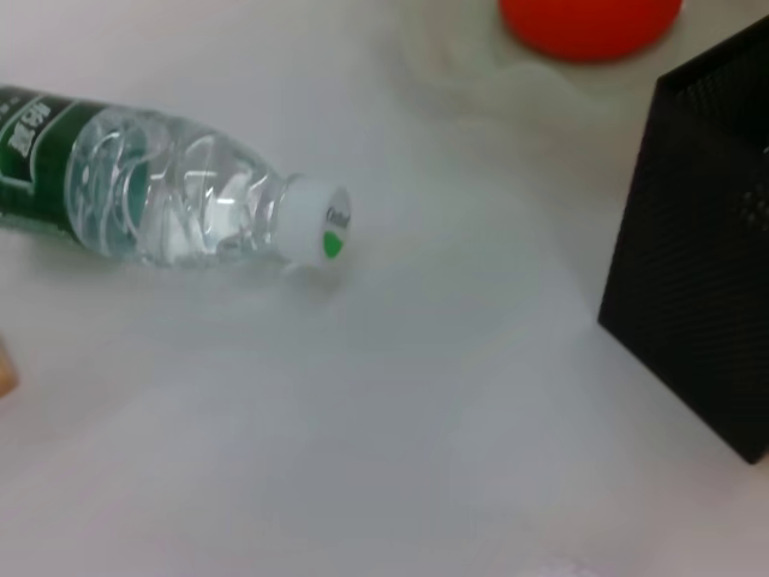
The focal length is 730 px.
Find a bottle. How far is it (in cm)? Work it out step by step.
Location: (144, 210)
Edges: (156, 264), (181, 118)
Size in the image = √((181 - 156)² + (264 - 118)²) = 148 px
Physical size ≈ 5.7 cm
Depth = focal length · physical size / size in the image = 730 · 5.7 / 148 = 28.1 cm
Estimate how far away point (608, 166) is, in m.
0.316
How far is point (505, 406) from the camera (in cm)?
25.7
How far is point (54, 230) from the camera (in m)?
0.284
